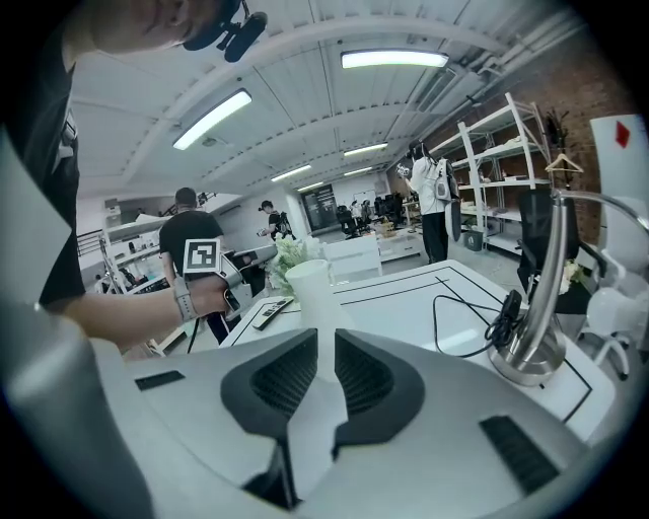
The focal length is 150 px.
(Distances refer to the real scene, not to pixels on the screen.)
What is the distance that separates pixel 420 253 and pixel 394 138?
3.670 meters

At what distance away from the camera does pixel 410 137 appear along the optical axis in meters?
3.581

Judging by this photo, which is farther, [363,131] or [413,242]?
[363,131]

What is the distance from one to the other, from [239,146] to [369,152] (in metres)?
3.908

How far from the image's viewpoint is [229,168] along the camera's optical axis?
288.6 cm

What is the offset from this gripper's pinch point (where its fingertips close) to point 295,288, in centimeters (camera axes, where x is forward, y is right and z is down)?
(8.4, -3.2, -1.2)

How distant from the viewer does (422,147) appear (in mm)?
1237

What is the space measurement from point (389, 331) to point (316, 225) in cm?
494.3

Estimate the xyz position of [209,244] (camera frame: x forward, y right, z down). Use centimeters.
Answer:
(23.5, -20.8, -2.0)

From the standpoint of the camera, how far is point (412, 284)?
44.6 cm

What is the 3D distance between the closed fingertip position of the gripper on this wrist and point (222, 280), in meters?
0.221

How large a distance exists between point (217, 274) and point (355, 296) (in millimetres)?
398

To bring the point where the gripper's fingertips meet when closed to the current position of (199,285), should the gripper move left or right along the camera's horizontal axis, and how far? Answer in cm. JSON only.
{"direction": "left", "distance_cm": 21.8}

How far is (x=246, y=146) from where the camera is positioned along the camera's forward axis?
2491 millimetres

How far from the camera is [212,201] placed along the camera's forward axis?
4411 mm

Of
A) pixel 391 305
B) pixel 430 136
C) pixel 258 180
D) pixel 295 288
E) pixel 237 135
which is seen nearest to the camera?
pixel 295 288

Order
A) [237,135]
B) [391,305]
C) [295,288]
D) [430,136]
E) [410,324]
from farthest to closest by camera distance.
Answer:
[430,136], [237,135], [391,305], [410,324], [295,288]

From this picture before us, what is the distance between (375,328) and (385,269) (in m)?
2.158

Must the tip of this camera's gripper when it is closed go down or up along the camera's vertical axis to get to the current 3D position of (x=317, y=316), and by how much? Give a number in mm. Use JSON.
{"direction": "down", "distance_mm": 27}

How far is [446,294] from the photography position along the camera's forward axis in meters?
0.343

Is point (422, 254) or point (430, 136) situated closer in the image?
point (422, 254)

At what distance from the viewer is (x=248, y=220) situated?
4710mm

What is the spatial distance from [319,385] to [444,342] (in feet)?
0.822

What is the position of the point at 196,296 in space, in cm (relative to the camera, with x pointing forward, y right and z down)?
(22.0, -23.1, 7.2)

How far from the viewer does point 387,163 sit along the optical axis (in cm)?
476.3

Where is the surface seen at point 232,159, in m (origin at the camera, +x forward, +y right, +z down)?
(2.747, -2.058, -2.137)
